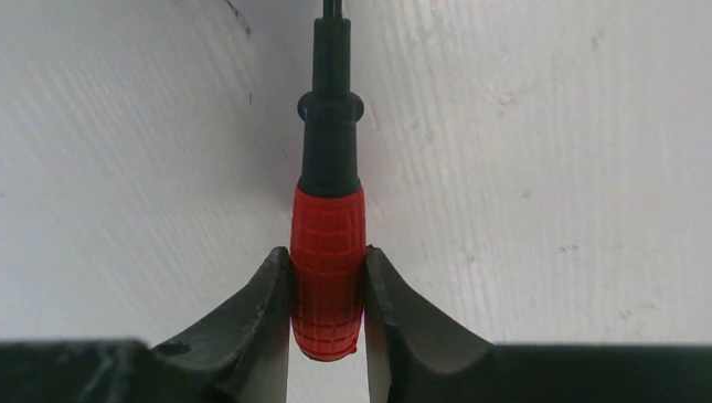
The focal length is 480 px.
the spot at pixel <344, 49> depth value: 11.4 centimetres
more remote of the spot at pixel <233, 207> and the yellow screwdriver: not found
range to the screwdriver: 12.3 centimetres
